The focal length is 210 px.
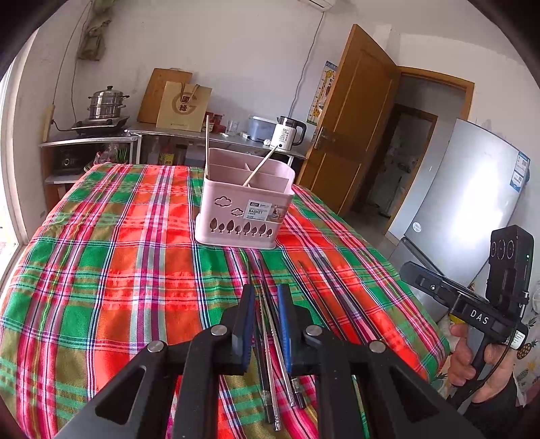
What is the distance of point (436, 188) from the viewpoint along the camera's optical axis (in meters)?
0.788

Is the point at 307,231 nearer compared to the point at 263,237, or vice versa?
the point at 263,237

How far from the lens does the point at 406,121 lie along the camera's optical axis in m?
2.504

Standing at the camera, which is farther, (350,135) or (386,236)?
(386,236)

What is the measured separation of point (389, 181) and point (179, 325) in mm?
4245

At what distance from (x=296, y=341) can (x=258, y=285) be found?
0.223 m

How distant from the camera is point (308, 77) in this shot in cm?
141.3

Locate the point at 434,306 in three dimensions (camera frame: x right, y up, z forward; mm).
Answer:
(934, -391, 834)

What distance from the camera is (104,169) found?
43.7 cm

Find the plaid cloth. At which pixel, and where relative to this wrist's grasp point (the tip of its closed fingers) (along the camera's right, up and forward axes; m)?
(118, 270), offset (-0.202, -0.012, 0.096)

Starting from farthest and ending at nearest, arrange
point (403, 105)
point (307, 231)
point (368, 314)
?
point (403, 105)
point (307, 231)
point (368, 314)

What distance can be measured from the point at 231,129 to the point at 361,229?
2143 millimetres

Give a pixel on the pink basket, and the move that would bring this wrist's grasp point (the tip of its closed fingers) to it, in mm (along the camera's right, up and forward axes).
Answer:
[243,209], offset (-37, 76, 191)

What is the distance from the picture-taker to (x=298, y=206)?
0.592 metres

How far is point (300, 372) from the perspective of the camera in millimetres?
65

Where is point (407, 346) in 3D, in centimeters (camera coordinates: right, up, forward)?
(23.5, -18.6, 25.3)

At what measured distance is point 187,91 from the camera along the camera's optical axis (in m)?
0.992

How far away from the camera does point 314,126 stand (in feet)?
5.687

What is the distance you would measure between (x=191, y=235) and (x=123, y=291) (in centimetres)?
15.6
